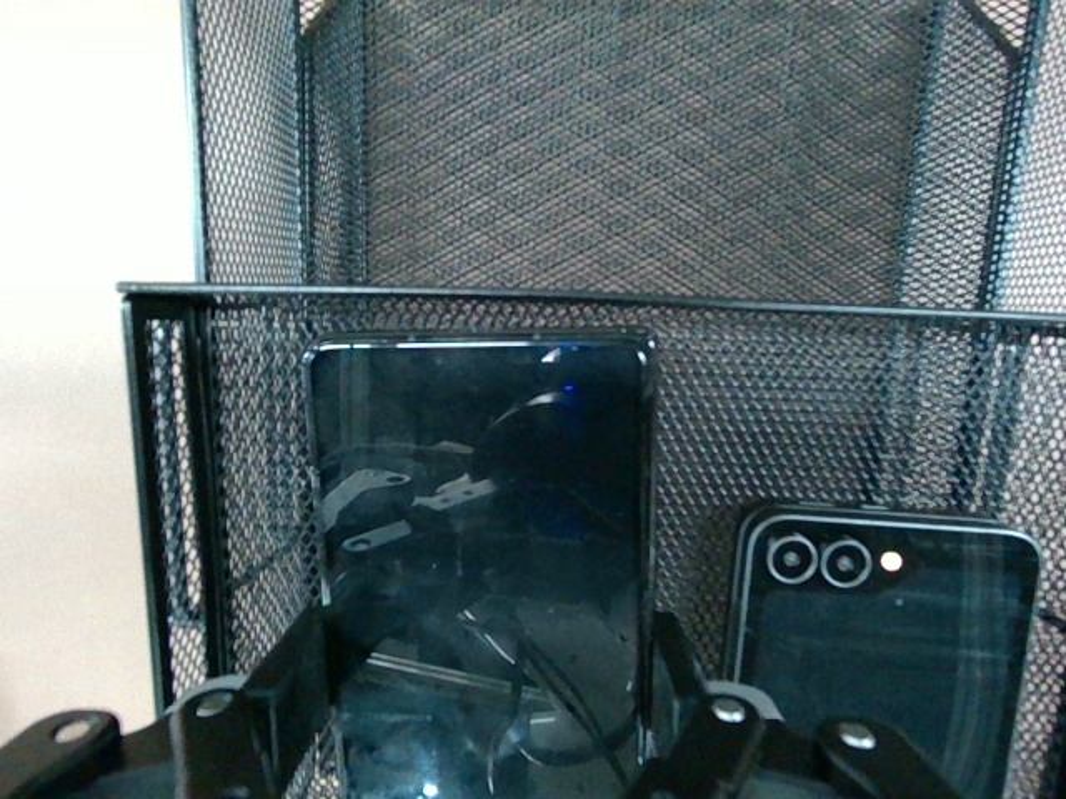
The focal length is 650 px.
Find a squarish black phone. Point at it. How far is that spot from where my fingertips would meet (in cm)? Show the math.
Where the fingertips would meet: at (494, 636), depth: about 16.4 cm
Squarish black phone: at (881, 643), depth: about 15.9 cm
Ahead = object depth - fingertip depth = 15.9 - 16.4 = -0.5 cm
Right of the fingertips: about 9.7 cm
Down from the fingertips: about 0.1 cm
Straight-line distance = sqrt(ahead^2 + right^2 + down^2) = sqrt((-0.5)^2 + 9.7^2 + 0.1^2) = 9.7 cm
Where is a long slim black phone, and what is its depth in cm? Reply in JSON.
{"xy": [482, 566], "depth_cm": 15.9}
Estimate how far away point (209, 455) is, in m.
0.166
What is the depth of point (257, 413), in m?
0.181
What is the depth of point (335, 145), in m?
0.254
